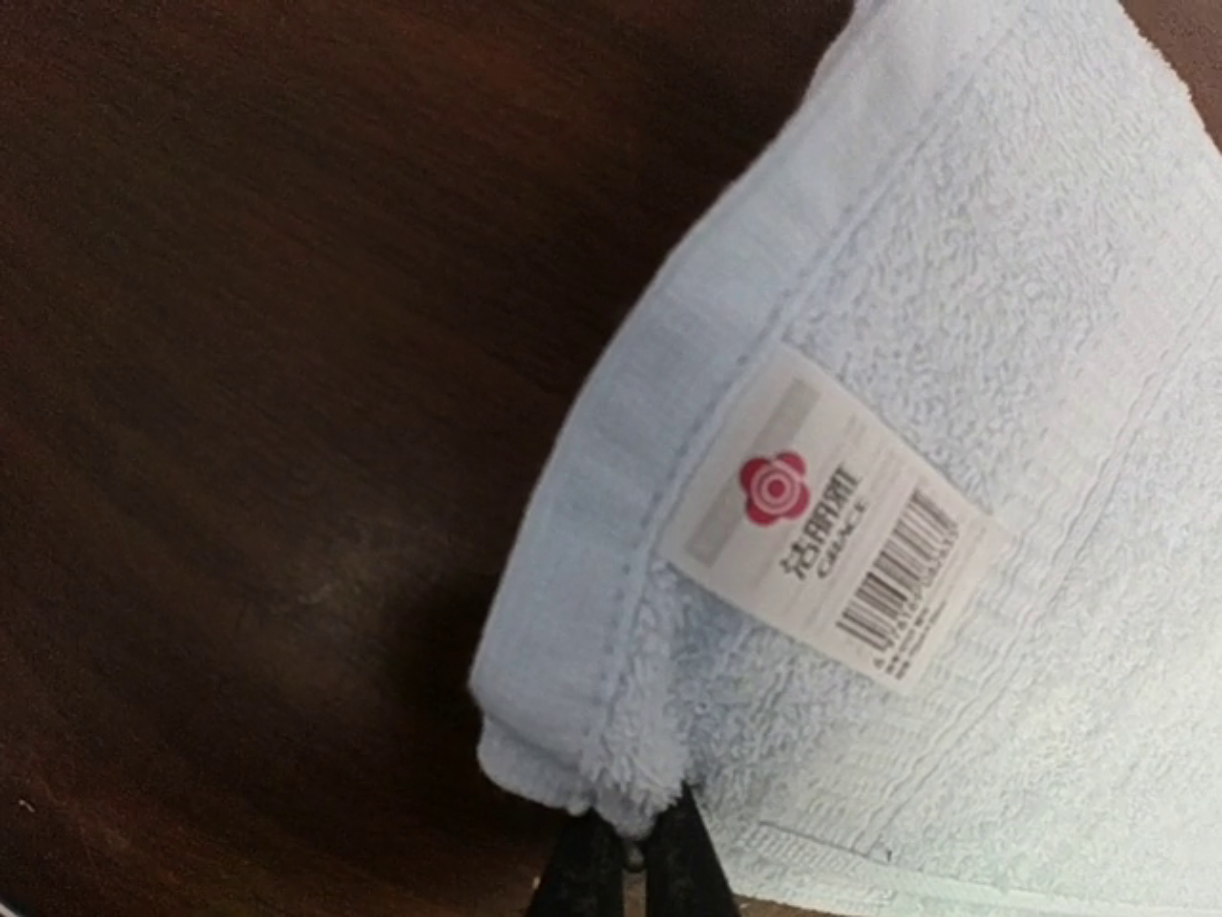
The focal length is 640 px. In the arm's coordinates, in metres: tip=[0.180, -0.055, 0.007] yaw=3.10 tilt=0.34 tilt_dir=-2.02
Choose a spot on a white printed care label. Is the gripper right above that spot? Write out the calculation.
White printed care label: pixel (812, 520)
Where the gripper would land: (631, 804)
Gap right in the picture ≈ 0.021 m
Gap up in the picture ≈ 0.049 m
Picture right, in the arm's axes = (cos(yaw), sin(yaw)) = (cos(3.10), sin(3.10)) = (-0.999, 0.042)
Picture up, in the arm's axes = (-sin(yaw), cos(yaw)) = (-0.042, -0.999)
Move = gap right × picture right + gap up × picture up = 0.021 × (-0.999, 0.042) + 0.049 × (-0.042, -0.999) = (-0.023, -0.048) m
Target = tip + move = (0.180, -0.055) + (-0.023, -0.048) = (0.157, -0.103) m
Distance to move = √((-0.023)² + (-0.048)²) = 0.053 m
Lined up (within 0.02 m)? 0.053 ≥ 0.02, so no
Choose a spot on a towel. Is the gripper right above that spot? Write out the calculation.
Towel: pixel (905, 400)
Where the gripper would land: (631, 804)
Gap right in the picture ≈ 0.034 m
Gap up in the picture ≈ 0.064 m
Picture right, in the arm's axes = (cos(yaw), sin(yaw)) = (cos(3.10), sin(3.10)) = (-0.999, 0.042)
Picture up, in the arm's axes = (-sin(yaw), cos(yaw)) = (-0.042, -0.999)
Move = gap right × picture right + gap up × picture up = 0.034 × (-0.999, 0.042) + 0.064 × (-0.042, -0.999) = (-0.037, -0.063) m
Target = tip + move = (0.180, -0.055) + (-0.037, -0.063) = (0.143, -0.118) m
Distance to move = √((-0.037)² + (-0.063)²) = 0.073 m
Lined up (within 0.02 m)? 0.073 ≥ 0.02, so no
